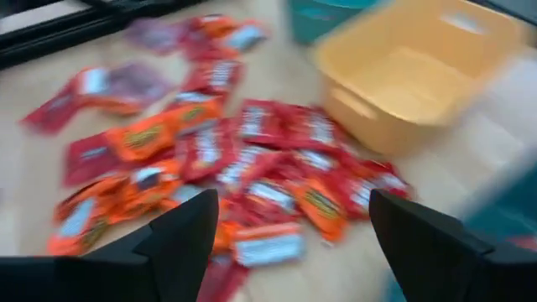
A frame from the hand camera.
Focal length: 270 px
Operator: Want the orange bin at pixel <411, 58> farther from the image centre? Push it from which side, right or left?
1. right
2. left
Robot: 2
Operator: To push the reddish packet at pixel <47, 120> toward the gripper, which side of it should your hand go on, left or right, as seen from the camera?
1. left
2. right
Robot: 1
